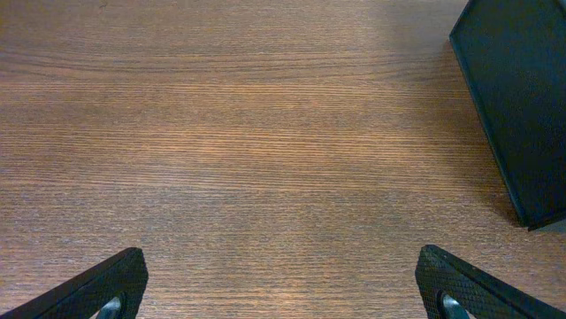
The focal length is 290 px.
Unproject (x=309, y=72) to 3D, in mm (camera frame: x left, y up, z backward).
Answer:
(-22, 76, -249)

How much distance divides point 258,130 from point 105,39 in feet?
0.604

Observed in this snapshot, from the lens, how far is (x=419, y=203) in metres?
0.194

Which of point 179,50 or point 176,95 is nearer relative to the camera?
point 176,95

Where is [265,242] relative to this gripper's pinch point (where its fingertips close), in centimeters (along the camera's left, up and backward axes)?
(1.1, -1.9, -8.8)

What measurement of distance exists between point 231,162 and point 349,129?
93mm

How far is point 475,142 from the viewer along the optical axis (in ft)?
0.706

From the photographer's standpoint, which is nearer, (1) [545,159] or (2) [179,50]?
(1) [545,159]

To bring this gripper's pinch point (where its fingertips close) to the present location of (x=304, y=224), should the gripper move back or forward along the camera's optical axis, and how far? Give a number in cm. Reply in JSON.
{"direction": "forward", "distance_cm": 9.3}

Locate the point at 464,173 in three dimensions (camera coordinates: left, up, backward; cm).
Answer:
(-12.9, -0.9, -20.4)

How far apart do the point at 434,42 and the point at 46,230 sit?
345 mm

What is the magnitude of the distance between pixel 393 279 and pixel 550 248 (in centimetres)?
10.4

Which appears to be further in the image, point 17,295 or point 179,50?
point 179,50

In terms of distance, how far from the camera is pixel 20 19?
0.941 ft

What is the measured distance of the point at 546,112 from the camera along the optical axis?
16.6cm

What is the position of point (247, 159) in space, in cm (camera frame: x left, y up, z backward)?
(2.7, 0.0, -21.1)

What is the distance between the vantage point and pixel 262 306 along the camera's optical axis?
0.167m

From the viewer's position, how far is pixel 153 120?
0.228 m

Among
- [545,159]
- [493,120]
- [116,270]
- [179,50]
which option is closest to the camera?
[116,270]

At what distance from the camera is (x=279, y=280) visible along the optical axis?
0.173m

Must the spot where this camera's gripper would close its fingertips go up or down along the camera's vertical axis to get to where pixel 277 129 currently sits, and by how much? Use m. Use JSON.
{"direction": "up", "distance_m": 0.057}

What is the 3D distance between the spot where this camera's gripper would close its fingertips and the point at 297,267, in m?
0.088

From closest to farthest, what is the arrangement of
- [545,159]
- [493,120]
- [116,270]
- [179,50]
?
[116,270], [545,159], [493,120], [179,50]

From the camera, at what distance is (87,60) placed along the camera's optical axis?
0.259m

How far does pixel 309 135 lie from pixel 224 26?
0.485 feet

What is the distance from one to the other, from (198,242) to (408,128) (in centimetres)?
17.4

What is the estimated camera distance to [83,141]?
22.0 centimetres
